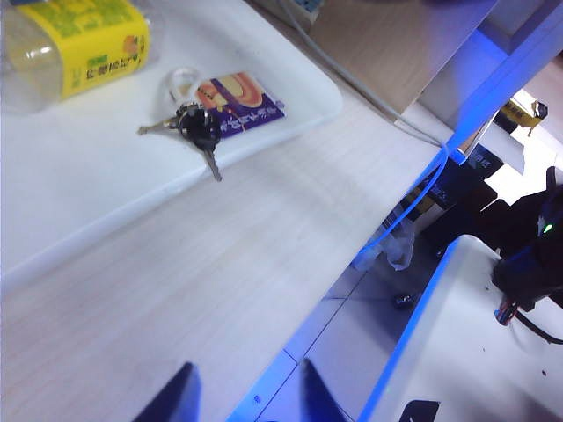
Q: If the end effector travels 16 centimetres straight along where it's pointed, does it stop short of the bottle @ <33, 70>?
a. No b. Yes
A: b
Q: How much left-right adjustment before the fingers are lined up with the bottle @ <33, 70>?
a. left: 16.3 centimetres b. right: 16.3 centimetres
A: a
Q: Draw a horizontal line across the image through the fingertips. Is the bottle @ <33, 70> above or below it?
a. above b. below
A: a
